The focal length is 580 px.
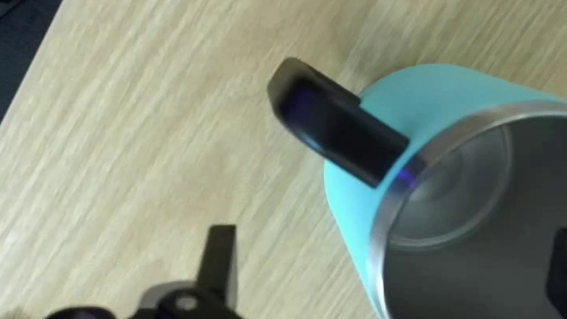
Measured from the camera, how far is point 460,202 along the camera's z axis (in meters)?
0.273

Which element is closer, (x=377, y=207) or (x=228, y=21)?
(x=377, y=207)

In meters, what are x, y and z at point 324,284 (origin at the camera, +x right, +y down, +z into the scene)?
(0.021, 0.063, 0.289)

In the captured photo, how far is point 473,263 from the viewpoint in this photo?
245 mm

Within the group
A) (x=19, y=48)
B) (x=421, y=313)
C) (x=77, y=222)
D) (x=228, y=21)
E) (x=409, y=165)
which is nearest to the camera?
(x=409, y=165)

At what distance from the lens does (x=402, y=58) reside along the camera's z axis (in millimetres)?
258

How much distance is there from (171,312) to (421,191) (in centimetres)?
18.4

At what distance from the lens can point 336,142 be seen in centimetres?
16.9

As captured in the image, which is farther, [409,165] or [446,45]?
[446,45]

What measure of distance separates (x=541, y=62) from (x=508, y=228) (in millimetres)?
77

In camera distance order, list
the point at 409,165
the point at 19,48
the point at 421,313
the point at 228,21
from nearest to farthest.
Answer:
the point at 409,165 → the point at 421,313 → the point at 228,21 → the point at 19,48

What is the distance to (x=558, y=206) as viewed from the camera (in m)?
0.226

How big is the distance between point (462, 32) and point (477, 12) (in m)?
0.011

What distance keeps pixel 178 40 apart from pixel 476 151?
0.468 ft

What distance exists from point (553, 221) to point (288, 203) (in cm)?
11.5

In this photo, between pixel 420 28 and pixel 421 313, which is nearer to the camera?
pixel 421 313

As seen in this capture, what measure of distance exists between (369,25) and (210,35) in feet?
0.226

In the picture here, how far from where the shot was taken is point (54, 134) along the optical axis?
0.261m

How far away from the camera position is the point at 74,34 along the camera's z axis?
0.818 ft

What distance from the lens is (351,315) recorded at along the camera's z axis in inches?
11.63

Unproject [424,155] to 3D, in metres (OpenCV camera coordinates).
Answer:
(0.039, -0.001, 0.162)

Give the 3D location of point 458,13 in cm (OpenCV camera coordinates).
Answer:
(7.6, -6.3, 25.4)

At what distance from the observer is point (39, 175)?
266 mm
